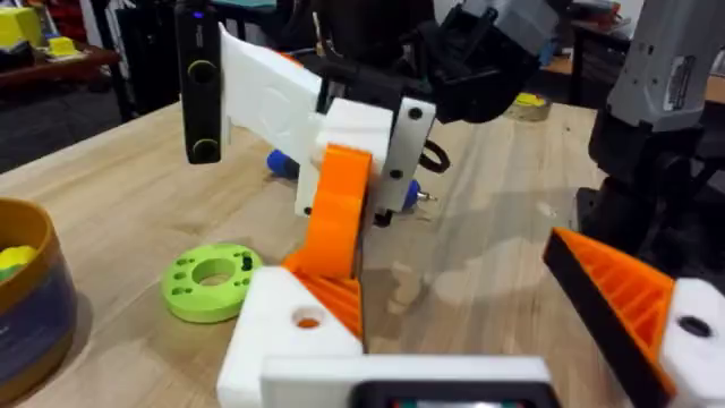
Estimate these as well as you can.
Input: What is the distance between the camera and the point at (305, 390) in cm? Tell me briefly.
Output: Somewhere near 12.0 centimetres.
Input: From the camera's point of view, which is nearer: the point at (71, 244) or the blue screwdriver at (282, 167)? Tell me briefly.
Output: The point at (71, 244), it seems.
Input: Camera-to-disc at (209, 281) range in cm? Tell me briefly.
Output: 38.4 centimetres, roughly.
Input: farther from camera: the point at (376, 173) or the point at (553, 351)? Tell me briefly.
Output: The point at (553, 351) is farther.
